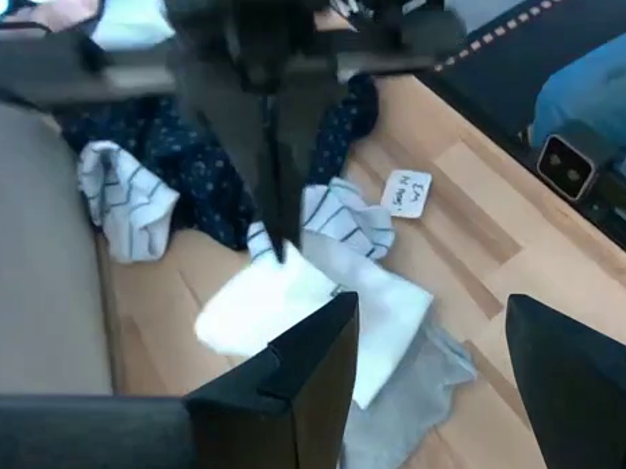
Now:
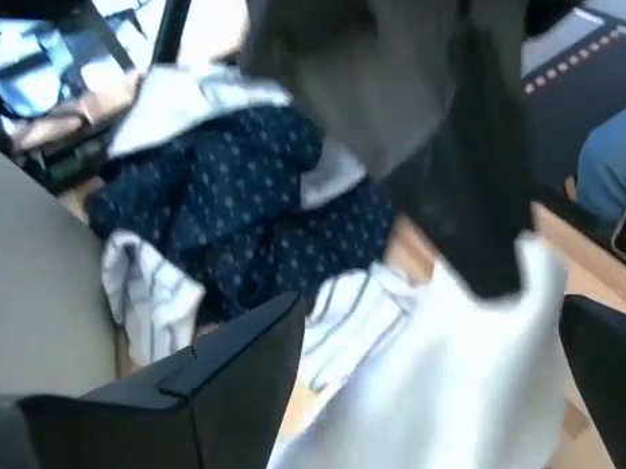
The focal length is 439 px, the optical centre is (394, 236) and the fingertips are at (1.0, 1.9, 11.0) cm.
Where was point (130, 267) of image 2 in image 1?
[106, 174]
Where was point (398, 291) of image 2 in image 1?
[355, 207]
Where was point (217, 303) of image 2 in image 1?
[190, 208]
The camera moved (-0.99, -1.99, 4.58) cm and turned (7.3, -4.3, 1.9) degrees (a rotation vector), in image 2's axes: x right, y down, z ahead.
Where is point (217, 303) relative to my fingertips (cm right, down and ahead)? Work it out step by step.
Match in image 1: (190, 208)
Lens distortion: small
Corrected for the turn = (190, 208) rotated by (-7.3, 4.3, -1.9) degrees = (229, 270)
Shift in y = 270 - 303 = -33 px
Pixels from centre = 270 - 236 = 34 px
Depth = (focal length * move down - pixels from centre * move ahead) / shift = (439 * (-1.99) - 34 * 4.58) / (-33) = (-873.61 - 155.72) / (-33) = -1029.33 / (-33) = 31.2 cm
Right of the camera = (x - centre x) * depth / focal length = (217 - 394) * 31.2 / 439 = -12.6 cm
Down from the camera = (y - centre y) * depth / focal length = (303 - 236) * 31.2 / 439 = 4.8 cm
From the fingertips = (right, down, depth) - fingertips = (-12.6, 4.8, 31.2) - (1.0, 1.9, 11.0) = (-13.6, 2.9, 20.2) cm
If I closed now, would that point be between the fingertips? no
